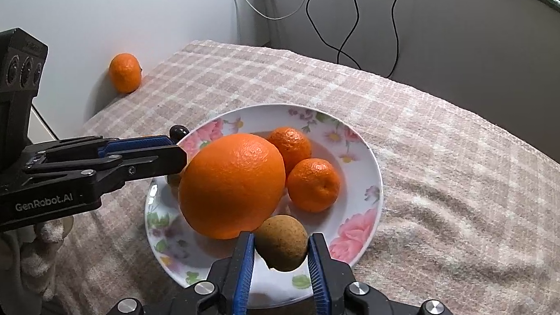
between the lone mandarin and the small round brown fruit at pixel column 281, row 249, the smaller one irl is the small round brown fruit.
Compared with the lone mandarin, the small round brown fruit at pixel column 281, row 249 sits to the right in the photo.
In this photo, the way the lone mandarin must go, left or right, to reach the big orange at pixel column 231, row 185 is right.
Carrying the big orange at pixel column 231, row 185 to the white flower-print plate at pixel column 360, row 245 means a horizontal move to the right in the frame.
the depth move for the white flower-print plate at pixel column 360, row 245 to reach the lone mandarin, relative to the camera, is farther
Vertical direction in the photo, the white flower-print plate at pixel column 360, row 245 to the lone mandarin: up.
